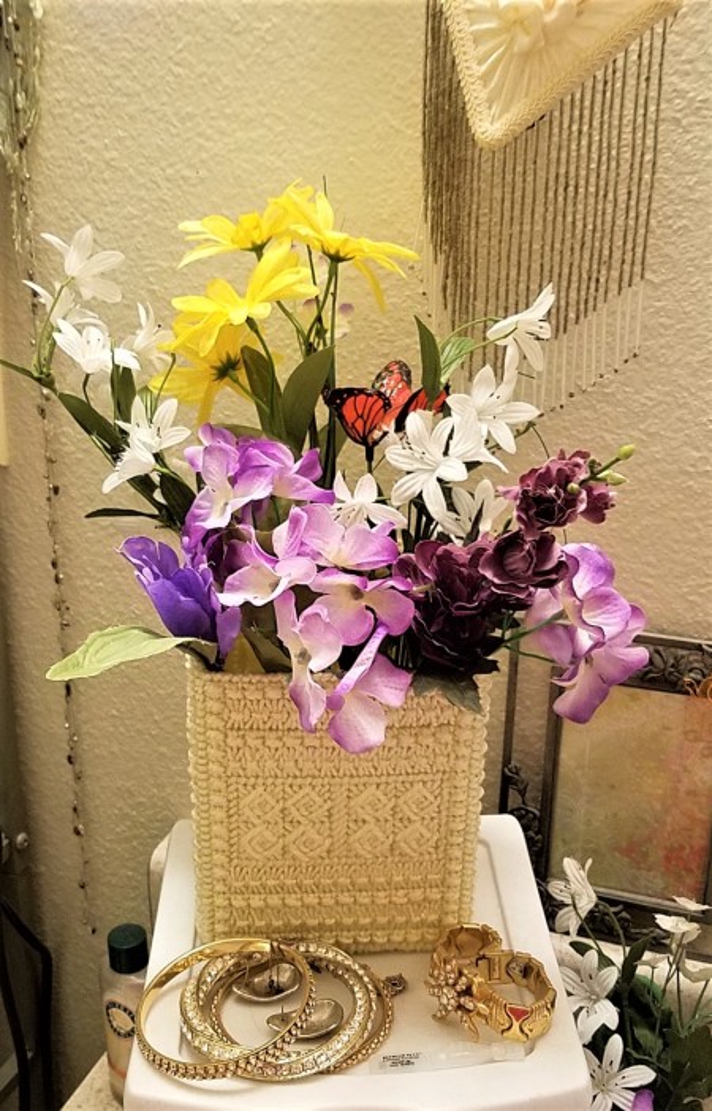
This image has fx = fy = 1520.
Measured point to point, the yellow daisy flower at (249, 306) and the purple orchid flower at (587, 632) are 21.5 centimeters apart.
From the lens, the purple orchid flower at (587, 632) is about 68.2 centimeters away.
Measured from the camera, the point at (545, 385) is 81.9 centimeters away.
